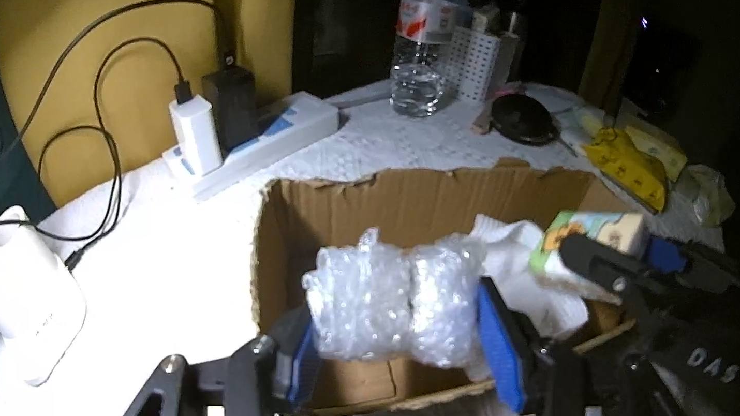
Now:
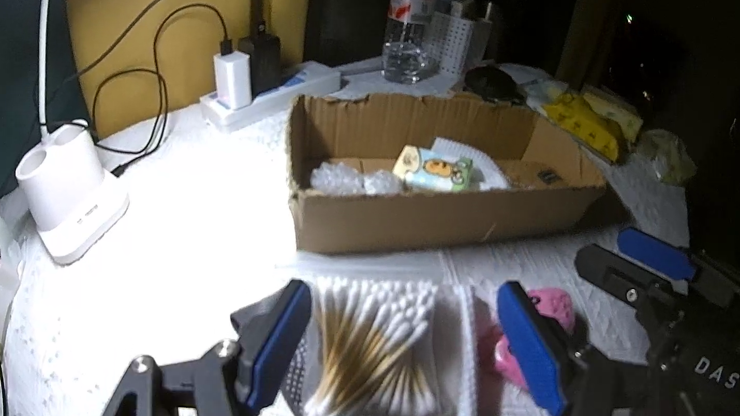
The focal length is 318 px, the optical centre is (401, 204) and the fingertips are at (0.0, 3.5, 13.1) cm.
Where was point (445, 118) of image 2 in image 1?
[483, 191]
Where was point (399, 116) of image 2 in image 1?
[420, 195]
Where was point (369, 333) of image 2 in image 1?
out of view
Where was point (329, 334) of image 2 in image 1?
out of view
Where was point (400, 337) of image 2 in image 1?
out of view
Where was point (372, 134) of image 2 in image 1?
[383, 218]
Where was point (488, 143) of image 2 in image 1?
[533, 208]
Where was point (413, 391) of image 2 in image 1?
out of view
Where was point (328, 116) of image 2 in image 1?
[319, 204]
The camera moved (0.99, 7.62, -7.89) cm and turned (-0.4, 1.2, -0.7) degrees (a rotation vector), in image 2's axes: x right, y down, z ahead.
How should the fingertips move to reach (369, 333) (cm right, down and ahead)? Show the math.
In image 1: out of view, so can't triangulate
Estimated depth ≈ 13.1 cm
Right of the camera ≈ -1.4 cm
Down from the camera ≈ 5.7 cm
Offset = (right, down, depth) − fingertips = (-1.4, 5.7, 13.1) − (0.0, 3.5, 13.1) = (-1.4, 2.2, 0.0) cm
If I closed now, would that point be between the fingertips? no
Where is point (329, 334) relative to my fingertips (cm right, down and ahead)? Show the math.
In image 1: out of view, so can't triangulate
Estimated depth ≈ 12.9 cm
Right of the camera ≈ -3.2 cm
Down from the camera ≈ 5.7 cm
Offset = (right, down, depth) − fingertips = (-3.2, 5.7, 12.9) − (0.0, 3.5, 13.1) = (-3.2, 2.2, -0.2) cm
If I closed now, would that point be between the fingertips? no
